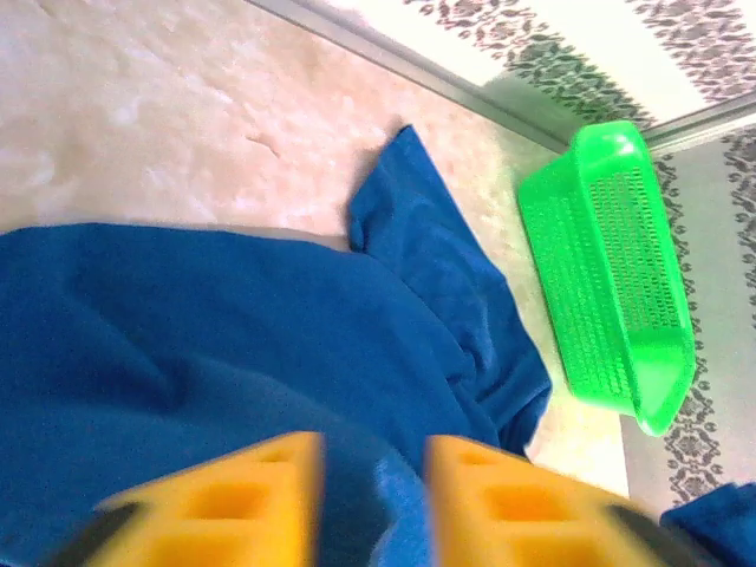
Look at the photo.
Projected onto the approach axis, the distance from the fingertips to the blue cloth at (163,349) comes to 15.4 cm.
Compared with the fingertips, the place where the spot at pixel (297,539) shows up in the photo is lower.
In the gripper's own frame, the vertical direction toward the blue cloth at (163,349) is down.
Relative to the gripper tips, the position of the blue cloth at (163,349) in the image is higher.
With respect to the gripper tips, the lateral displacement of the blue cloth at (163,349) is 12.1 cm left.
